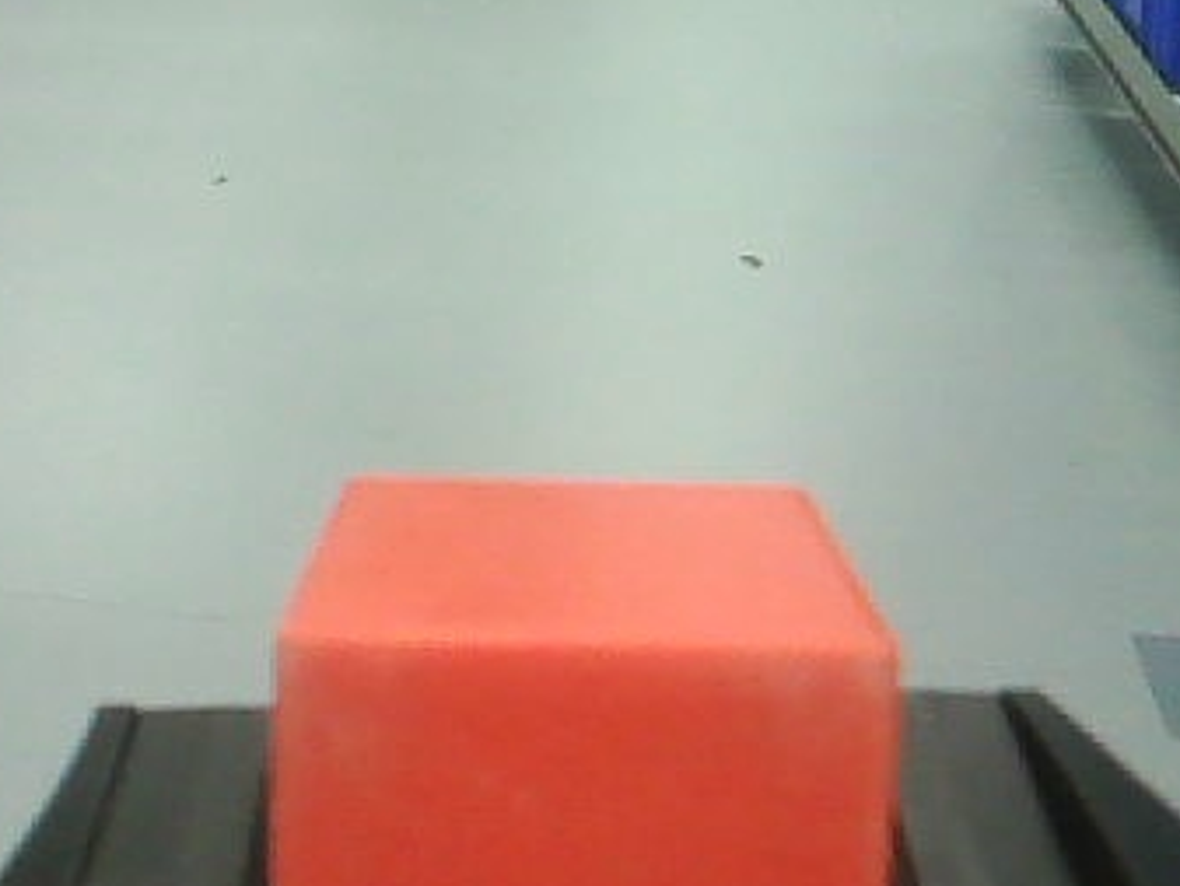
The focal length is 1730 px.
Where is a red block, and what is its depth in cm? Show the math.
Location: (590, 712)
Edge pixels: (275, 837), (888, 851)
Span in the image = sqrt((888 - 275)**2 + (851 - 837)**2) = 613 px
Real span ~ 3.4 cm
Depth = focal length * real span / span in the image = 1730 * 3.4 / 613 = 9.6 cm
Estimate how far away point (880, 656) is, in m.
0.094
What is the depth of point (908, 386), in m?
1.891
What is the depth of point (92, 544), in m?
1.643
